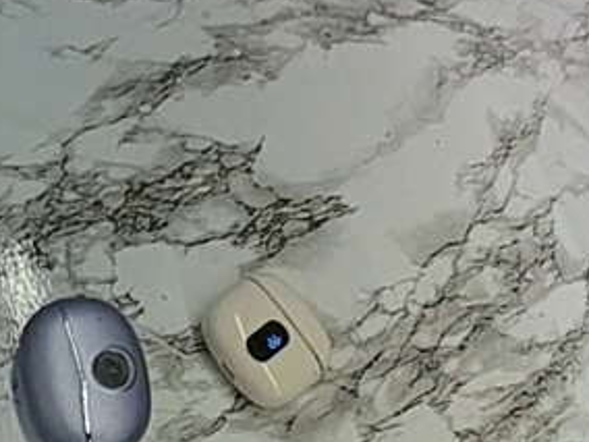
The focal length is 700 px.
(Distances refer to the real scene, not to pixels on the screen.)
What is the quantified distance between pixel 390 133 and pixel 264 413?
0.565 ft

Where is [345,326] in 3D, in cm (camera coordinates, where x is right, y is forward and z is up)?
(2.4, 32.4, -4.9)

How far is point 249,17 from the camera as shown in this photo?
0.378 metres

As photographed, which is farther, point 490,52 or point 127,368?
point 490,52

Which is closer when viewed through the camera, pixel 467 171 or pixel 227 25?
pixel 227 25

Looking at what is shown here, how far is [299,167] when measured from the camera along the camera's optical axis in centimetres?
35.0

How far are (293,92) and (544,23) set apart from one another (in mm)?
249

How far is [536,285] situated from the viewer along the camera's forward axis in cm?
38.6

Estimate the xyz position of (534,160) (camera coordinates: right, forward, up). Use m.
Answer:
(0.152, 0.427, 0.035)

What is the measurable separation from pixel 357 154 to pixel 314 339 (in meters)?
0.118

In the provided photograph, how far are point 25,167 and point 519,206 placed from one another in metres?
0.277

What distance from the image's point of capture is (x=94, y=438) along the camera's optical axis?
0.766 ft

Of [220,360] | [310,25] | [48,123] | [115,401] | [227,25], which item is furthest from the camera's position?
[310,25]

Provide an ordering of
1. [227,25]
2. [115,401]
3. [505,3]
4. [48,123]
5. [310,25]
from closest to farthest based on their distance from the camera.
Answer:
1. [115,401]
2. [48,123]
3. [227,25]
4. [310,25]
5. [505,3]

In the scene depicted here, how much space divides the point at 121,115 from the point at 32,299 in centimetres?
10.0

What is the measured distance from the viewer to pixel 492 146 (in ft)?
1.367

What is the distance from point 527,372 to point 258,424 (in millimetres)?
156

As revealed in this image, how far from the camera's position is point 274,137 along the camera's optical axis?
35.1 cm

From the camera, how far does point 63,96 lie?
0.310 metres

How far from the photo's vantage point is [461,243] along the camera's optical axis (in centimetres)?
37.4

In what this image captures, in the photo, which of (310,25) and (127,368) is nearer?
(127,368)

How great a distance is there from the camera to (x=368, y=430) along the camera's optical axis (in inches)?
12.11

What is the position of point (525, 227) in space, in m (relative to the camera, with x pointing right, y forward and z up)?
(0.137, 0.400, -0.006)
